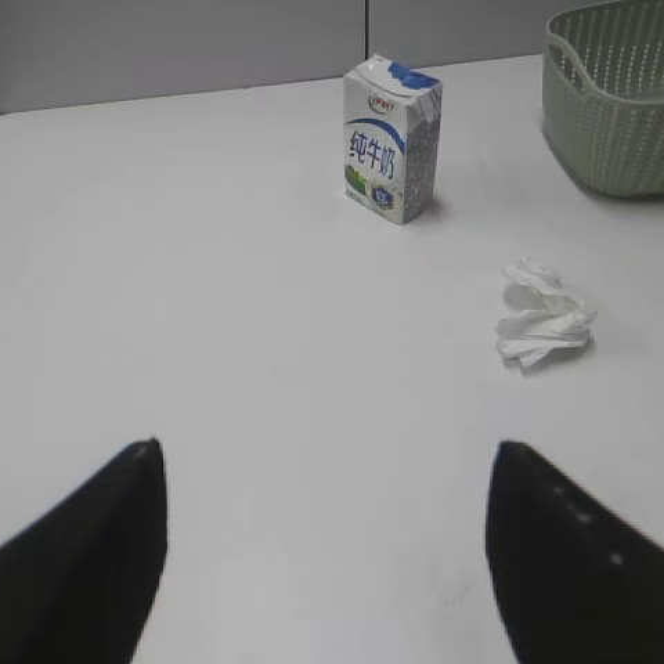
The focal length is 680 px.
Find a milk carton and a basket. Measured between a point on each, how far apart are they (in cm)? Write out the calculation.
Milk carton: pixel (390, 103), depth ≈ 45.0 cm
Basket: pixel (646, 76), depth ≈ 60.8 cm
Gap across the image ≈ 25.4 cm
Depth gap = 60.8 - 45.0 = 15.8 cm
Distance = √(gap across the image² + depth gap²) = √(25.4² + 15.8²) = 29.9 cm
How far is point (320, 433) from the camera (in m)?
0.39
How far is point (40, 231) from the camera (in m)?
0.54
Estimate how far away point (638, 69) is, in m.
0.60
